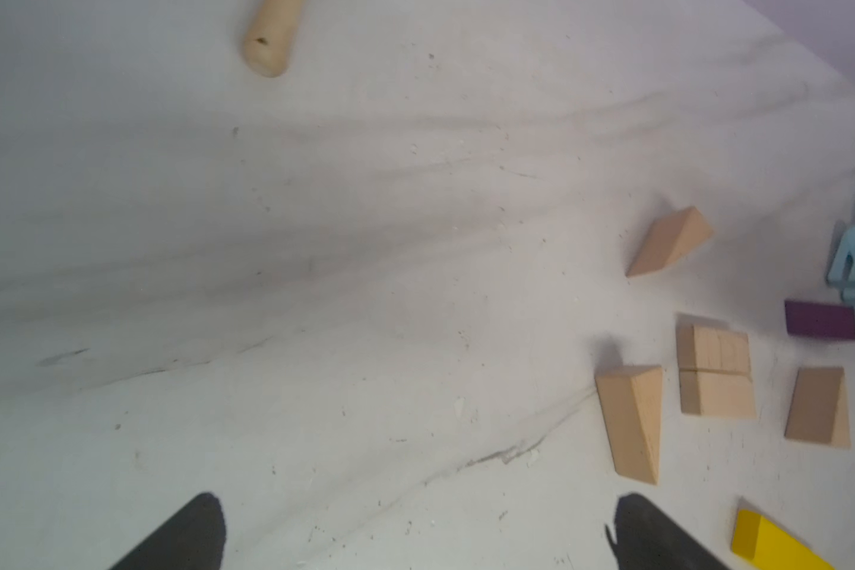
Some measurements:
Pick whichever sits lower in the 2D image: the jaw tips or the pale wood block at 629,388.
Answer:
The jaw tips.
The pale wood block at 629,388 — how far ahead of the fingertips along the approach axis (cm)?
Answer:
12.6 cm.
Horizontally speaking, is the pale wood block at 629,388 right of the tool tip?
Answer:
Yes.
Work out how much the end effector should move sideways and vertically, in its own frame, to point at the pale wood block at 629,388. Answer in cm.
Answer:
Right by 12.2 cm and down by 6.9 cm.
